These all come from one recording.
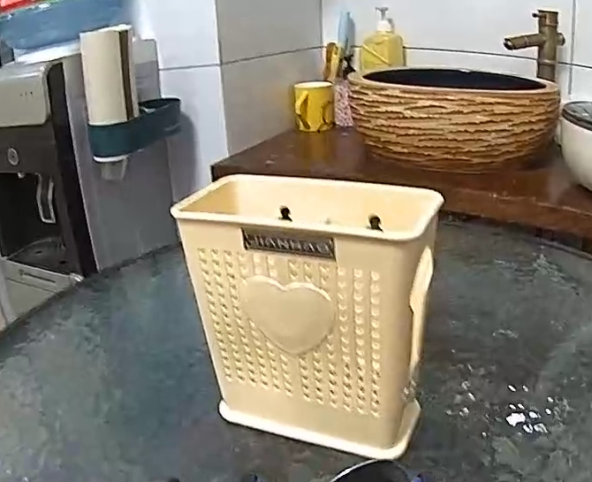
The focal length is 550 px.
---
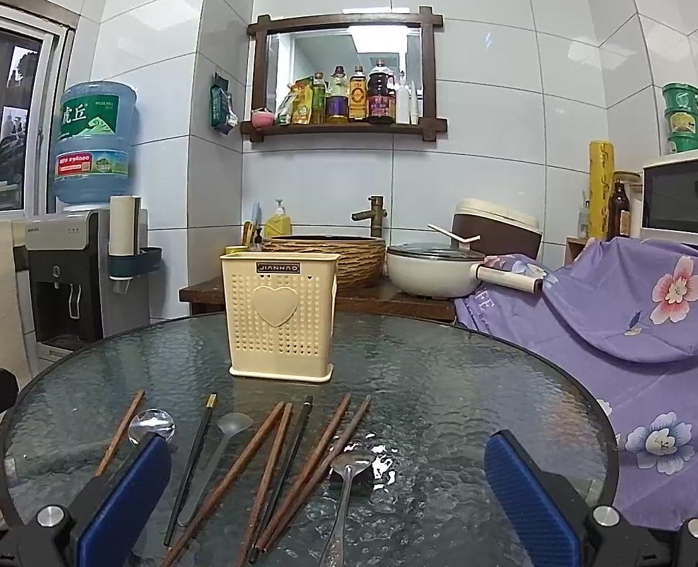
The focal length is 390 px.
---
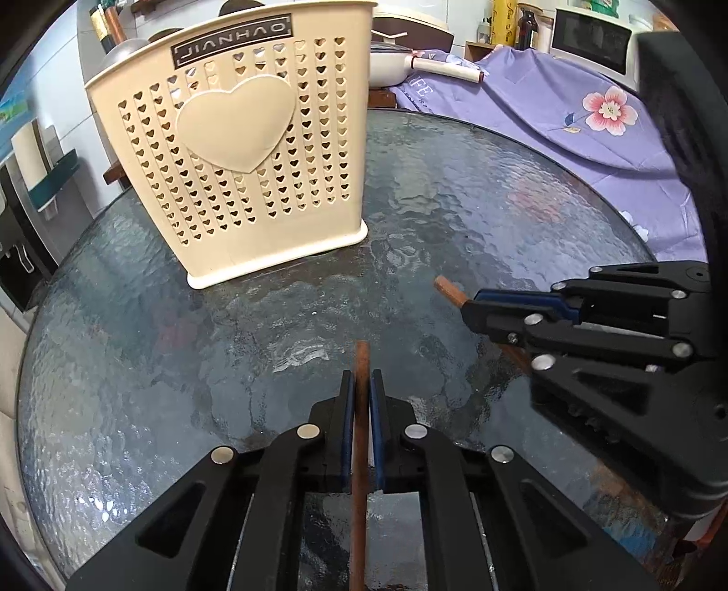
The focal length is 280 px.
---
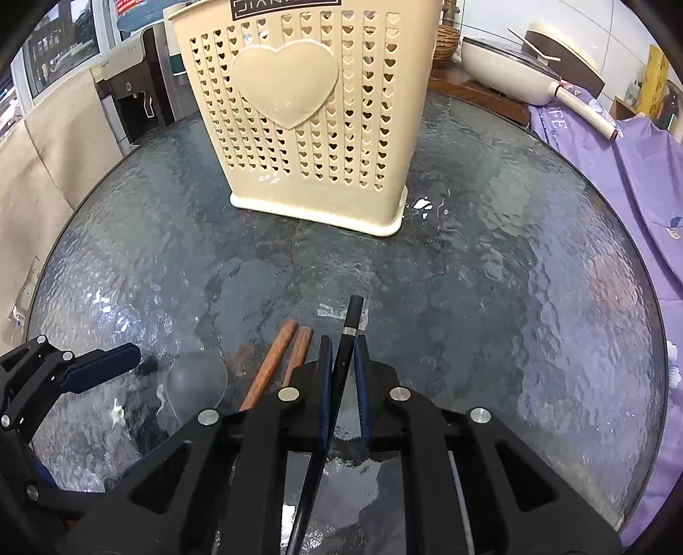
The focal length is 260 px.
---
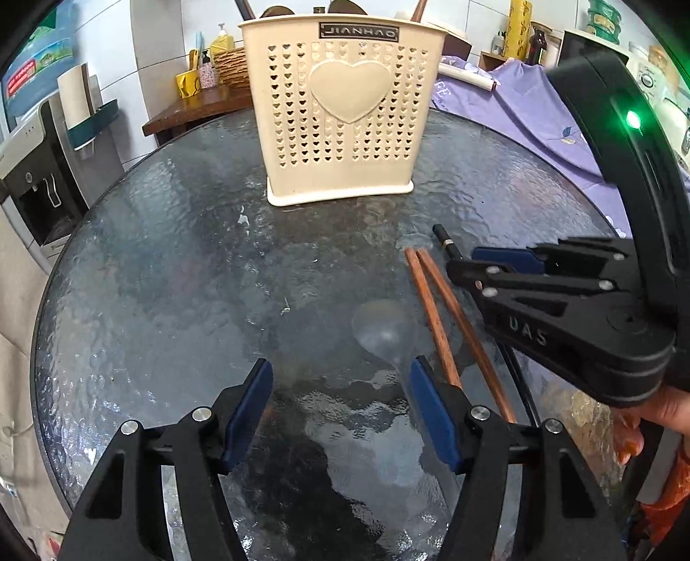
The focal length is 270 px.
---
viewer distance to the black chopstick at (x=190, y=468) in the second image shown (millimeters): 276
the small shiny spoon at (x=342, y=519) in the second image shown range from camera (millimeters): 236
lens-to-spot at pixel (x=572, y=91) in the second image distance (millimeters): 1239
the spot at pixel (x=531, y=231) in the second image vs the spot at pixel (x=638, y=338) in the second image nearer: spot at pixel (x=638, y=338) in the second image
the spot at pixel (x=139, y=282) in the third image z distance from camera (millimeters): 179
